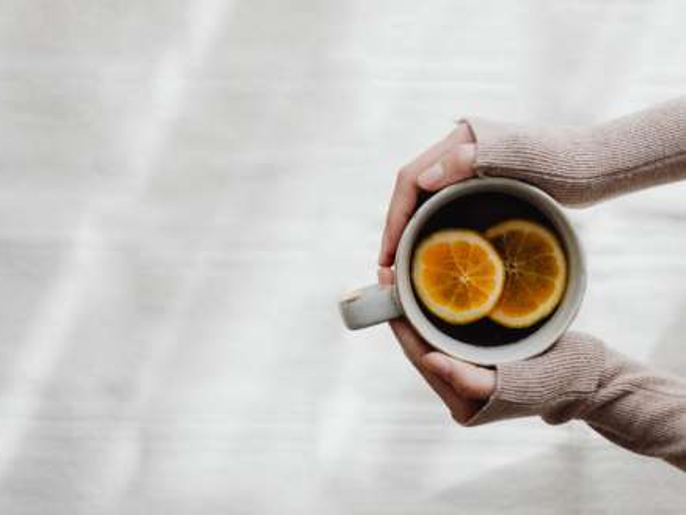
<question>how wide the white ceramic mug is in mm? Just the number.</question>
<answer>98</answer>
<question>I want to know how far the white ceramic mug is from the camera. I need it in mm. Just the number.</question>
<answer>720</answer>
